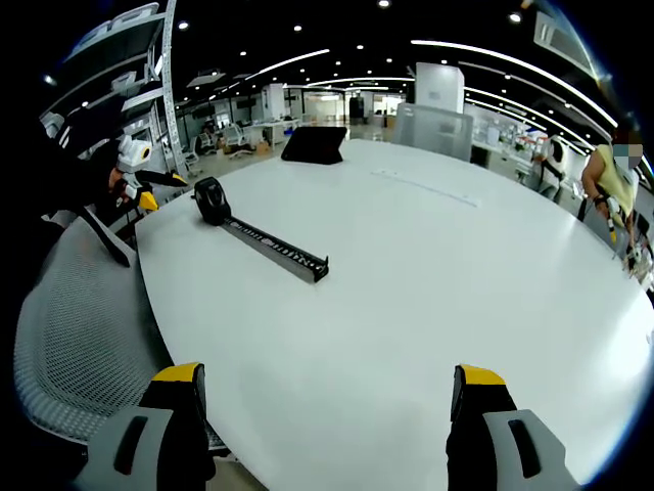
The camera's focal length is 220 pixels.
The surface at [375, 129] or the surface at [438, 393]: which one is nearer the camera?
The surface at [438, 393].
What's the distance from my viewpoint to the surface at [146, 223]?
42.1 centimetres.
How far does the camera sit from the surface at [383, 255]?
27.6 centimetres.
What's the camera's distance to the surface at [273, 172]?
57.8 centimetres.
